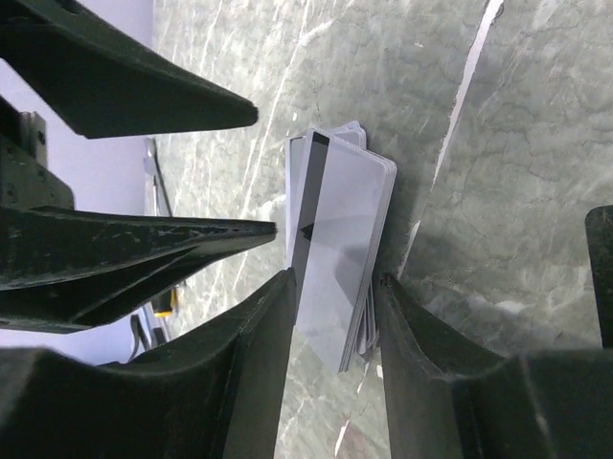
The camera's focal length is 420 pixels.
Input: What's the z-distance of the point at <458, 197> from the camera in inches?
Output: 4.8 inches.
Input: The point at <15, 65> — depth in inches?
Output: Somewhere near 5.8 inches.
Input: What's the distance to the point at <545, 237> from the camera position in inches?
Output: I'd say 3.8 inches.
Input: What's the range from the camera to the point at <433, 328> in inches?
Output: 3.5 inches from the camera.
